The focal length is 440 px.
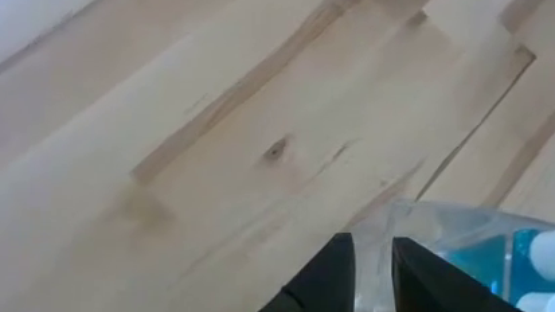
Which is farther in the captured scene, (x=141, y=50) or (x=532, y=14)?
(x=532, y=14)

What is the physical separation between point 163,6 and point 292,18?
0.081m

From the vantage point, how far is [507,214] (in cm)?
26.6

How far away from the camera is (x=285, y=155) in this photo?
0.865 feet

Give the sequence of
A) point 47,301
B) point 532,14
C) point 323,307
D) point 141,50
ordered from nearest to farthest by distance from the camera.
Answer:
point 323,307 → point 47,301 → point 141,50 → point 532,14

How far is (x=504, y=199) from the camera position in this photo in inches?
10.59

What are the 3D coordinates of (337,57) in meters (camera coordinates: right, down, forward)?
(0.041, -0.065, 0.289)

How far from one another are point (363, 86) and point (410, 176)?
67 mm

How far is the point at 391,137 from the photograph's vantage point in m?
0.274

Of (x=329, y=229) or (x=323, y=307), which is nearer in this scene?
(x=323, y=307)

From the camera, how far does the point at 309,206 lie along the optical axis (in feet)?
0.837

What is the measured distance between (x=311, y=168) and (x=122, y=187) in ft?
0.345

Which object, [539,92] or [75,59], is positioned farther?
[539,92]

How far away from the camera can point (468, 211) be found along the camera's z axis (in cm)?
26.4

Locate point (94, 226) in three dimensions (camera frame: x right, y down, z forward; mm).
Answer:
(-95, 37, 241)

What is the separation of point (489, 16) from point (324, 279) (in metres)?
0.307

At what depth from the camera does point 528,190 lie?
273 millimetres

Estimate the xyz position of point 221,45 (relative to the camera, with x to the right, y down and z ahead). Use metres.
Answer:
(-0.034, -0.069, 0.282)

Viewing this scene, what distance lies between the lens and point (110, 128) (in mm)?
259

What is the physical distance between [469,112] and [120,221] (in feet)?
0.750

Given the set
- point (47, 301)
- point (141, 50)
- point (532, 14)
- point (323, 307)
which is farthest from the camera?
point (532, 14)

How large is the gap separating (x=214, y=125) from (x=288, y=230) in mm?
76

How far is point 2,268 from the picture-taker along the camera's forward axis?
23.1 cm
